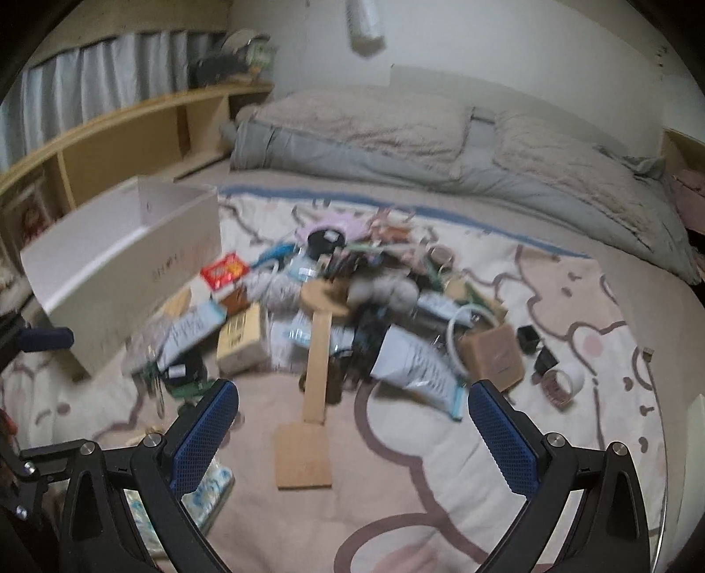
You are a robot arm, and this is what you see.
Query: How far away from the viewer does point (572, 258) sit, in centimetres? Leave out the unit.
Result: 40.2
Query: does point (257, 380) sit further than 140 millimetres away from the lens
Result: yes
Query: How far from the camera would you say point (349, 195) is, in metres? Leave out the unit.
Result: 0.534
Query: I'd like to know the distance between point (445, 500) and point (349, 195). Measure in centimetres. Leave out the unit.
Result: 53.5
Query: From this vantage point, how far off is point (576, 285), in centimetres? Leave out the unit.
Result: 36.9
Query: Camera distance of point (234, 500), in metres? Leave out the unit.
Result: 0.152
